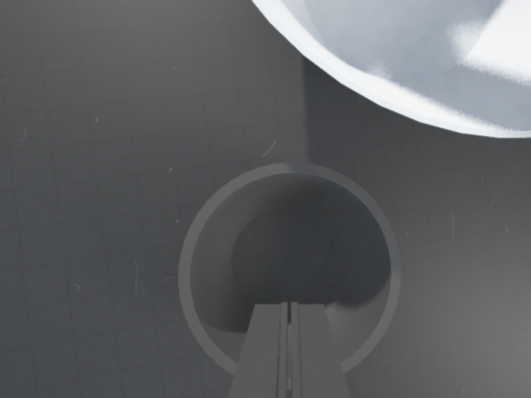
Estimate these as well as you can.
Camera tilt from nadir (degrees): 4
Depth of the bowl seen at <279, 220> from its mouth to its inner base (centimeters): 4.0
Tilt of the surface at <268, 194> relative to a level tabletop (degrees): 63
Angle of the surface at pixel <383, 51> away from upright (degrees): 90
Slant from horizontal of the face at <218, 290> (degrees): 62
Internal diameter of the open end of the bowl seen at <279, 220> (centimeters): 7.9
